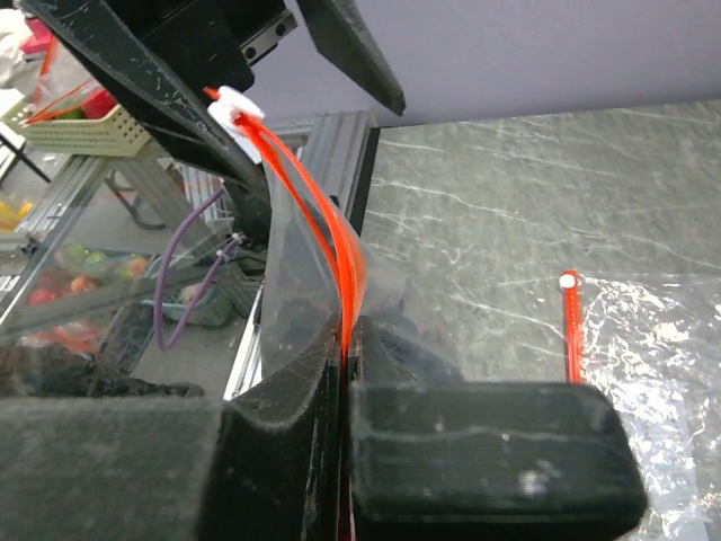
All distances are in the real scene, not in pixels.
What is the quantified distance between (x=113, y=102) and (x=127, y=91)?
0.696m

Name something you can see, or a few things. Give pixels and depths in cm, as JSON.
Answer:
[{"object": "zipper", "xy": [347, 272], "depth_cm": 12.9}]

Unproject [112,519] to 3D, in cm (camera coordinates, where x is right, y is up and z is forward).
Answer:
(-1.7, -1.6, 2.8)

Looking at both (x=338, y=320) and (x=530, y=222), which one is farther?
(x=530, y=222)

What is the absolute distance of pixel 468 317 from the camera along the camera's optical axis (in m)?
0.470

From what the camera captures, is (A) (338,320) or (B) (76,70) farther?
(B) (76,70)

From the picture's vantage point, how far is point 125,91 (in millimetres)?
181

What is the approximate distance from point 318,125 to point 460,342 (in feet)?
1.475

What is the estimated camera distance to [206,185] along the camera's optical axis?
1125 millimetres

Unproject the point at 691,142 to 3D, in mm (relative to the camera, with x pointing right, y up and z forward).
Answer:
(401, 155, 545)

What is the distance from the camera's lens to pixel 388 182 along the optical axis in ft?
2.027

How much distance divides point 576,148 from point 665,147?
0.104 metres

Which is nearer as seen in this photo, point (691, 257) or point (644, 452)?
point (644, 452)

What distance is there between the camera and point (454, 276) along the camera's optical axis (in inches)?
19.82

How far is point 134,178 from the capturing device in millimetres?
893

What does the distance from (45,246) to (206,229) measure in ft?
1.487

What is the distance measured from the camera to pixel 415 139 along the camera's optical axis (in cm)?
66.1

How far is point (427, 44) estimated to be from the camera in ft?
1.996
